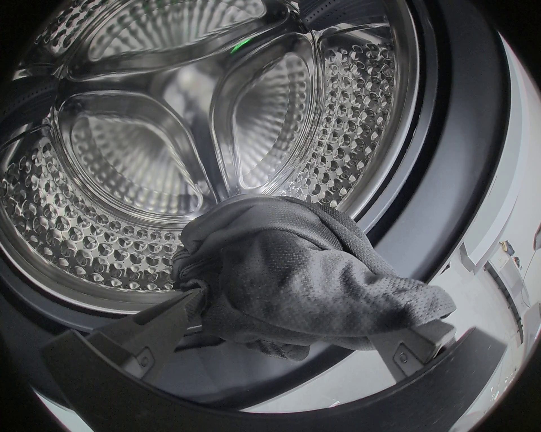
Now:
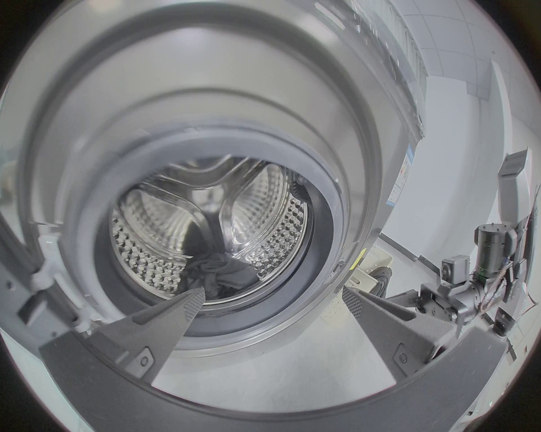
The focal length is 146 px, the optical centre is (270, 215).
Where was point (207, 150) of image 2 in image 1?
moved
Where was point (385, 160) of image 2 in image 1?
out of view
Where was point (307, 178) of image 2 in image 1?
moved
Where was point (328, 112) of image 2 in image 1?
out of view
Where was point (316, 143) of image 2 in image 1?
out of view
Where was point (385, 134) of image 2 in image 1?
out of view
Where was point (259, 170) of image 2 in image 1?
[275, 55]
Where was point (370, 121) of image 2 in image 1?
out of view
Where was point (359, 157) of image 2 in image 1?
out of view
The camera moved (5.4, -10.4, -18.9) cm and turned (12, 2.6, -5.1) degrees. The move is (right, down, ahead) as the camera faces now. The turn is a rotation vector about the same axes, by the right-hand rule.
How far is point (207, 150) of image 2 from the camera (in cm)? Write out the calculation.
Same point in image 1: it moved, so can't triangulate
Depth by eye ≈ 7.5 cm
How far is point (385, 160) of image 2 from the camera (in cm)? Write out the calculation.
Same point in image 1: out of view, so can't triangulate
Depth by eye ≈ 15.2 cm
